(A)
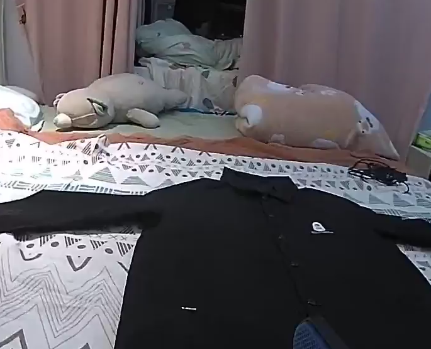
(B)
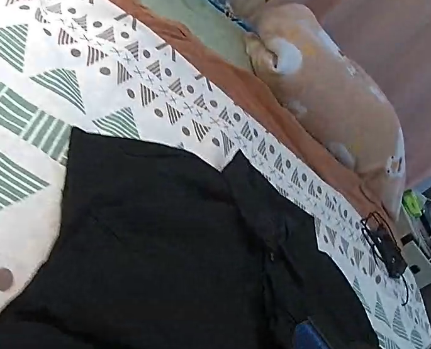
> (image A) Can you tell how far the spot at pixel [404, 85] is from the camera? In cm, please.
195
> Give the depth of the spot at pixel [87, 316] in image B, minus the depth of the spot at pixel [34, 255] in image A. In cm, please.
-30
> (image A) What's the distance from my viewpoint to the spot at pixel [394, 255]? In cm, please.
66
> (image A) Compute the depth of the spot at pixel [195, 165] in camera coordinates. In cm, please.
106
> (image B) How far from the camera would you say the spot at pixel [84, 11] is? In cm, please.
50
